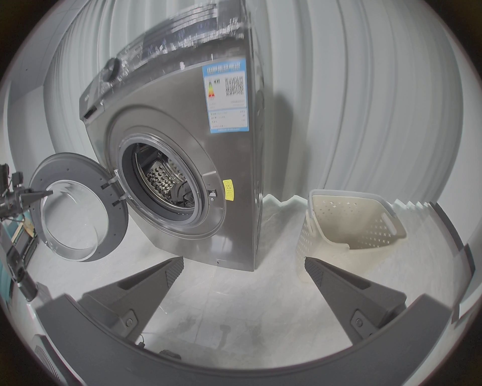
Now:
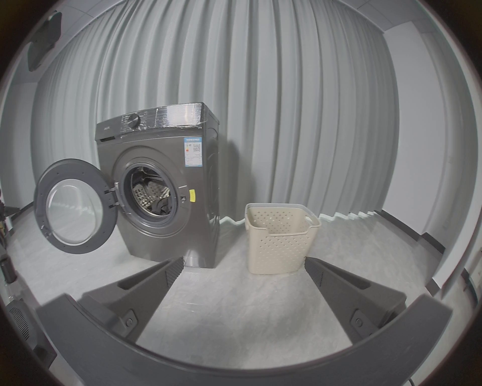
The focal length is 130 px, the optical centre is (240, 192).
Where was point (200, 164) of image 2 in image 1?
[244, 125]
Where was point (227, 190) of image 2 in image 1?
[273, 162]
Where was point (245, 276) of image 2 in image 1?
[293, 283]
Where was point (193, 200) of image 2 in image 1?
[230, 197]
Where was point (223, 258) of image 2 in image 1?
[267, 256]
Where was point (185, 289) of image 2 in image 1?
[218, 297]
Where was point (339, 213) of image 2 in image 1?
[399, 200]
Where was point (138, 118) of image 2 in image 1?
[115, 64]
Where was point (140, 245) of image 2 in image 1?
[163, 240]
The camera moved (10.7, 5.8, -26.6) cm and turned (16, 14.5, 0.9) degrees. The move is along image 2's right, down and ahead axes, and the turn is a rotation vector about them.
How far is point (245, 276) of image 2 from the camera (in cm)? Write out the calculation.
Match in image 1: (293, 283)
Lens distortion: too large to triangulate
Estimated depth ≈ 67.5 cm
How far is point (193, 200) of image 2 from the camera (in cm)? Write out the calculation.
Match in image 1: (230, 197)
Lens distortion: small
Without the rotation = (230, 197) rotated by (-16, -14.5, -0.9) degrees = (194, 237)
Parallax in y = 237 - 200 = 37 px
Pixels from centre = 237 - 192 = 45 px
Depth = (focal length · move down - pixels from centre · move ahead) / parallax = (130 · 5.8 - 45 · (-26.6)) / 37 = (754 - (-1197)) / 37 = 1951 / 37 = 52.7 cm
